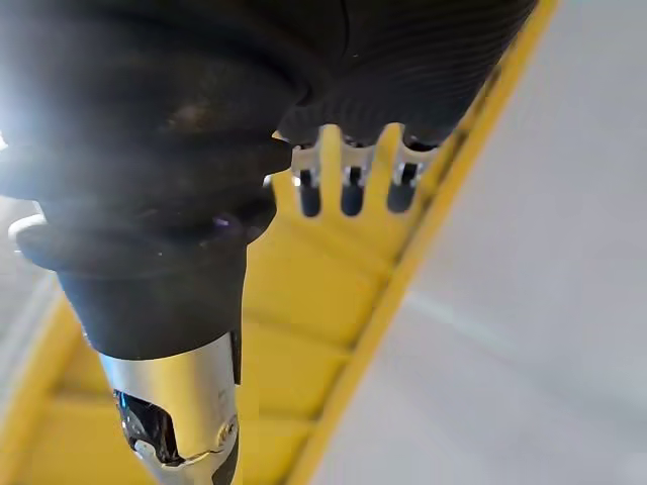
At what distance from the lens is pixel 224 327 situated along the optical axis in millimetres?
71

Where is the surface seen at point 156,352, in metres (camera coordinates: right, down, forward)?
(-0.034, 0.020, 0.065)

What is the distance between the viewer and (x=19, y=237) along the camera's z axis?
5.1cm

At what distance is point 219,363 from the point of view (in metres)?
0.074

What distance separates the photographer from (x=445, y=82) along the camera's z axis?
0.237 ft

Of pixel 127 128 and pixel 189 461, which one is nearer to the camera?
pixel 127 128

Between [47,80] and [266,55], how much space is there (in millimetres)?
31

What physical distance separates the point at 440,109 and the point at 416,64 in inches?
0.73

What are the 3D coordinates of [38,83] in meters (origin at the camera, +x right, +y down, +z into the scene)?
(-0.037, -0.023, 0.040)

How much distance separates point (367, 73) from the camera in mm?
70

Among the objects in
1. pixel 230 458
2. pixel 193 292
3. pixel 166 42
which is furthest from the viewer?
pixel 230 458

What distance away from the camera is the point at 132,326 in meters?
0.062

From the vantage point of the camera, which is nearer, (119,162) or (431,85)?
(119,162)

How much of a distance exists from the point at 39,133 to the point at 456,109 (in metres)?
0.088

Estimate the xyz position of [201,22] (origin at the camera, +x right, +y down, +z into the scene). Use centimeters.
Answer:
(-1.6, -3.1, 4.1)

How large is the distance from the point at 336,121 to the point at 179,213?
5.6 centimetres

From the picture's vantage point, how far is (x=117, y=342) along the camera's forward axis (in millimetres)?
64

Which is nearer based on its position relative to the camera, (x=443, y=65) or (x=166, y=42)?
(x=166, y=42)

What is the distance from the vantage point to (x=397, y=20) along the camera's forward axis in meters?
0.058

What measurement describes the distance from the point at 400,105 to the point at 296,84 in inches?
1.28

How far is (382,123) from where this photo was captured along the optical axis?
0.089 m

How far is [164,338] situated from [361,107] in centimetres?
7.4

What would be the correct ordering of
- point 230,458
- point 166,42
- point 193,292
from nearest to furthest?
point 166,42
point 193,292
point 230,458
